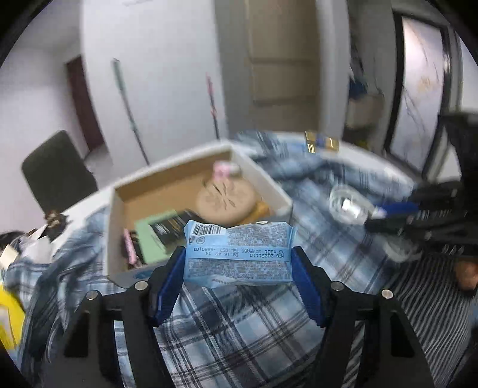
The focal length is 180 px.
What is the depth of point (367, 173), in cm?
25.6
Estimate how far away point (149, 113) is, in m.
1.08
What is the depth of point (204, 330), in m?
0.15
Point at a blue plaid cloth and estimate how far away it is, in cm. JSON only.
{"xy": [238, 336], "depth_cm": 14.3}
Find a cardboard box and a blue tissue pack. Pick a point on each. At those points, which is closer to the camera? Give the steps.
Cardboard box: at (166, 186), depth ~ 32.3 cm
Blue tissue pack: at (251, 253), depth ~ 10.7 cm
Depths: 10.7 < 32.3
Answer: blue tissue pack
